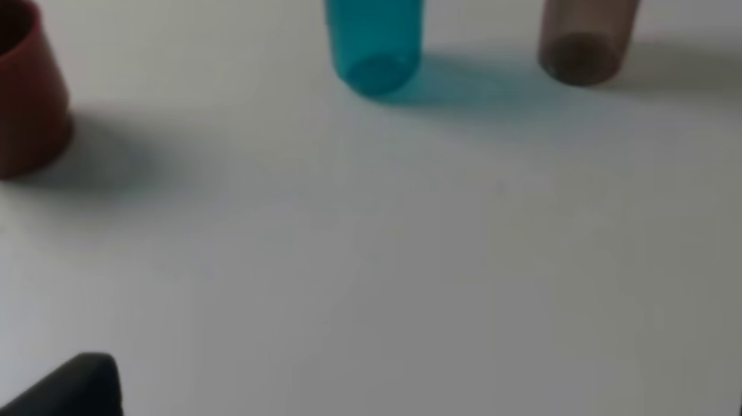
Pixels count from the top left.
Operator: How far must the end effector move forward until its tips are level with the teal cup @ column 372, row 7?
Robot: I'd say 30.9 cm.
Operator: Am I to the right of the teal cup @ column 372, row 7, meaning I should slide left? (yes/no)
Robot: Yes
